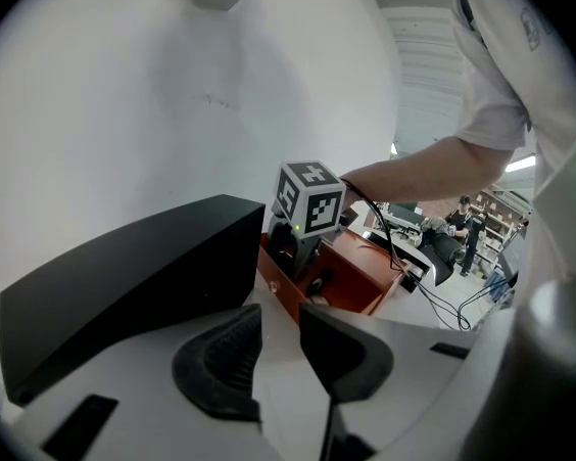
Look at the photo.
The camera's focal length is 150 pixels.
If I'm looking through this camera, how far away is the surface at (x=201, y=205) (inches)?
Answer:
It's roughly 5.8in from the lens.
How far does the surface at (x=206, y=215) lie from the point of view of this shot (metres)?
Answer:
Somewhere near 0.130m.
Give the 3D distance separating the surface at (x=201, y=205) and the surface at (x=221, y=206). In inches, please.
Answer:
0.8in
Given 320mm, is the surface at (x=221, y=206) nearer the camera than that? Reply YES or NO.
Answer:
YES
